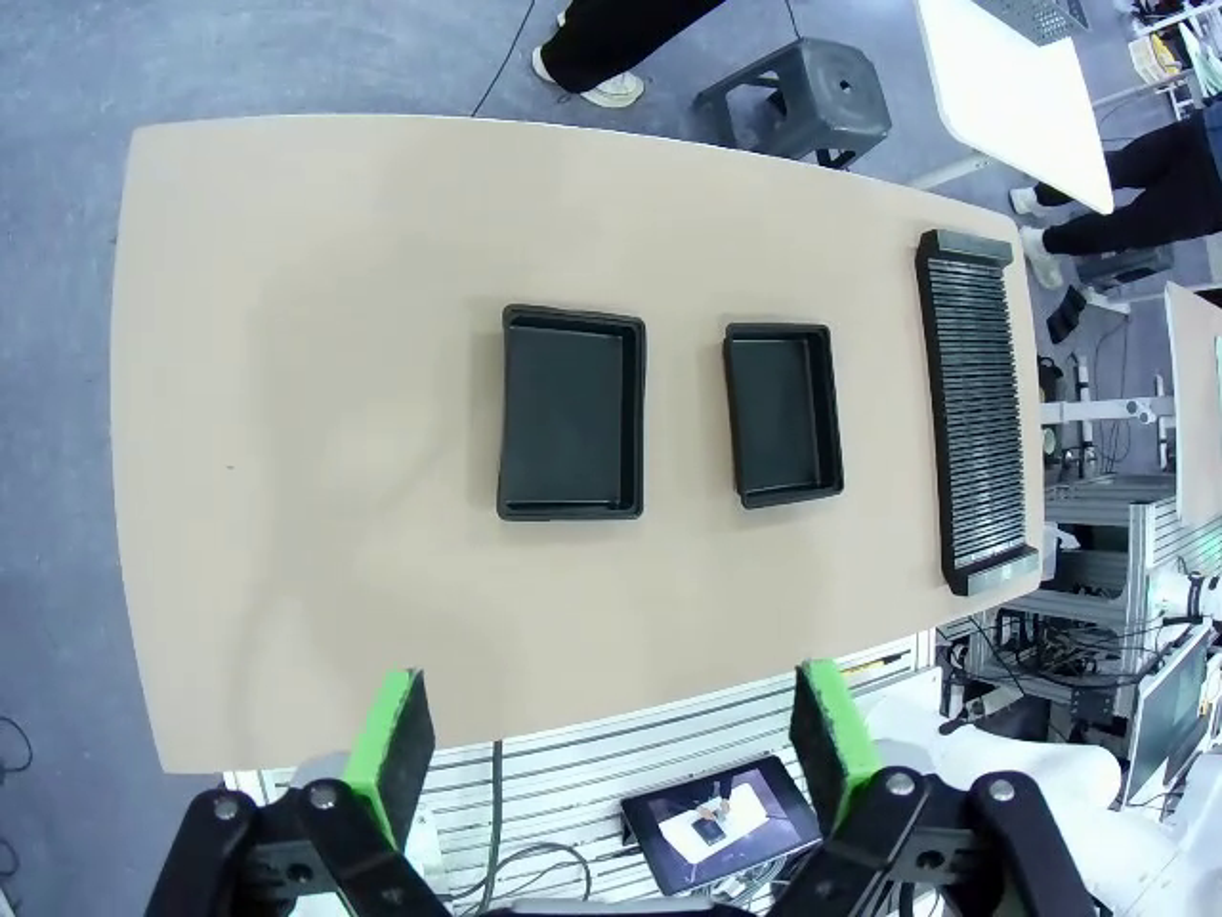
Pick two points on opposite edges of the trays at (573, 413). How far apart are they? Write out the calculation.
Physical size ≈ 13.1 cm
Opposite edges: (502, 412), (641, 414)
Size in pixels = √((641 − 502)² + (414 − 412)²) = 139 px
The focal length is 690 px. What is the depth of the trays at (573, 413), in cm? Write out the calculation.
Depth = focal length × physical size / size in pixels = 690 × 13.1 / 139 = 65.0 cm
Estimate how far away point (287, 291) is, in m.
0.540
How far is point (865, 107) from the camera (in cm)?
142.7
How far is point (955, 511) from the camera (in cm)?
83.0
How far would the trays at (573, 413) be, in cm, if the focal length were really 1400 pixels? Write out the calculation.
Depth = focal length × physical size / size in pixels = 1400 × 13.1 / 139 = 131.9 cm
